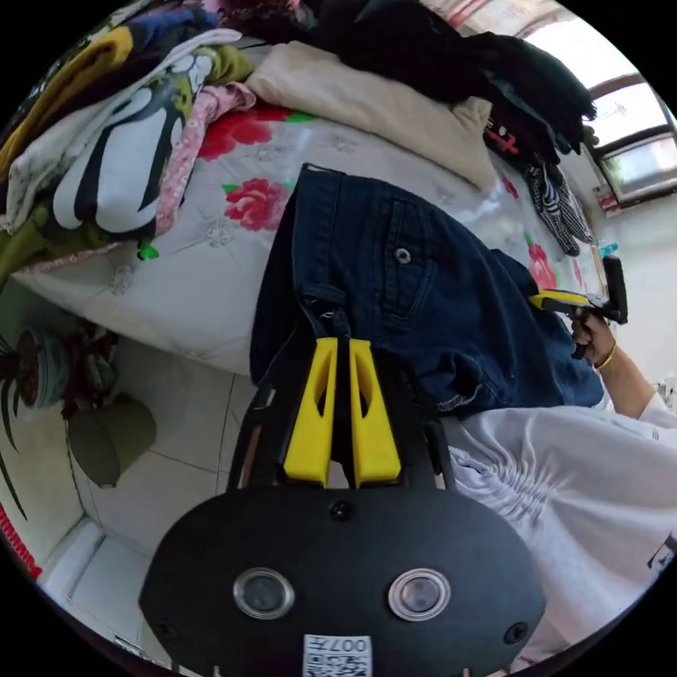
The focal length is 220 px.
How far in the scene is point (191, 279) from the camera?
17.5 centimetres

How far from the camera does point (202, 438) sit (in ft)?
2.607

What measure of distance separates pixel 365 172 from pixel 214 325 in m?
0.262

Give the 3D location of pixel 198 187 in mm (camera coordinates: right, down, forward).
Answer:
(-156, -166, 180)

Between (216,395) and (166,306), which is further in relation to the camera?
(216,395)

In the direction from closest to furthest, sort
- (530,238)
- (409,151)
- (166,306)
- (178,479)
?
1. (166,306)
2. (409,151)
3. (530,238)
4. (178,479)

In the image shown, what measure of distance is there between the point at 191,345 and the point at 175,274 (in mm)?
68

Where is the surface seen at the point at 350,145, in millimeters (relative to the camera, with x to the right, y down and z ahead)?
(14, -273, 242)

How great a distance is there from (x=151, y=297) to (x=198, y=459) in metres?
0.941

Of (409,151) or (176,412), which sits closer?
(409,151)

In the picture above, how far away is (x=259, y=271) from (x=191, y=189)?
0.134 metres

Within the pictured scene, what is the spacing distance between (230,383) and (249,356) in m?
0.795

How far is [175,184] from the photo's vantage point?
0.147m

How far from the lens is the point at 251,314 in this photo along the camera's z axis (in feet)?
0.623

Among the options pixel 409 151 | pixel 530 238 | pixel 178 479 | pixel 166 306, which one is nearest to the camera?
pixel 166 306

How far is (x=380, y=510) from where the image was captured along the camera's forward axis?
4.6 cm

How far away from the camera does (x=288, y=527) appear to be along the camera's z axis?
0.138ft

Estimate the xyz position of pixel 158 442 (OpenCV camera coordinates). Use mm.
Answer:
(-799, 452, 721)

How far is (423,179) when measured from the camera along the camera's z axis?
0.907ft

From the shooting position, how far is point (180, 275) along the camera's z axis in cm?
17.1

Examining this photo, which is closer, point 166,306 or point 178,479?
point 166,306

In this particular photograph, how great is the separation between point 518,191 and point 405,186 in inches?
18.95

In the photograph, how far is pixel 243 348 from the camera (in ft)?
0.624
